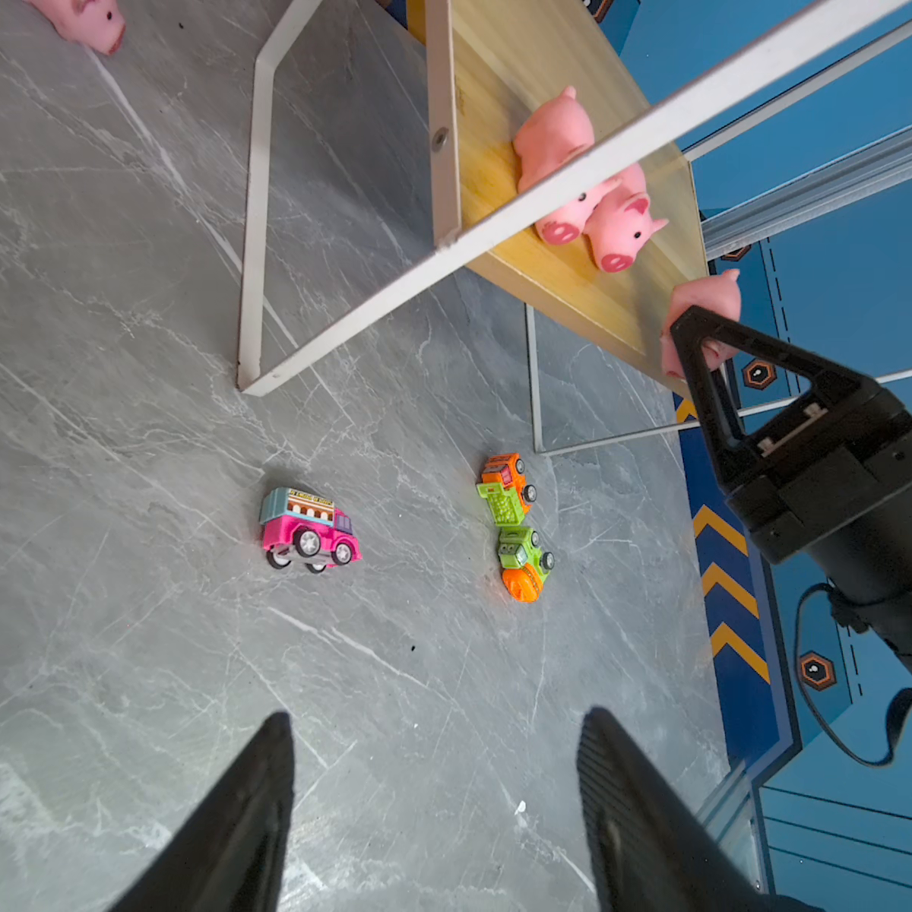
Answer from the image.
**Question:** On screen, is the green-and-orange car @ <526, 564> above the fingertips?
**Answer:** yes

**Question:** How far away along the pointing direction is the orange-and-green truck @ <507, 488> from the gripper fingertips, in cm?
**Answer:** ~27.6 cm

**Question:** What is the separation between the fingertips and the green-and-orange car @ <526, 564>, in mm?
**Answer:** ~308 mm

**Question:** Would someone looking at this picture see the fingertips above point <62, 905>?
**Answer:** yes

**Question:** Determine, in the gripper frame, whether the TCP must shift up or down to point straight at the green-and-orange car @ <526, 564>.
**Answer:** down

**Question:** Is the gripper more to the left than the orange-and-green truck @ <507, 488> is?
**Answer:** yes

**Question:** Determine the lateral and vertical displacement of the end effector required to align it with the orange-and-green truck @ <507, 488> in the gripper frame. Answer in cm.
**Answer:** 5.4 cm to the right; 11.5 cm down

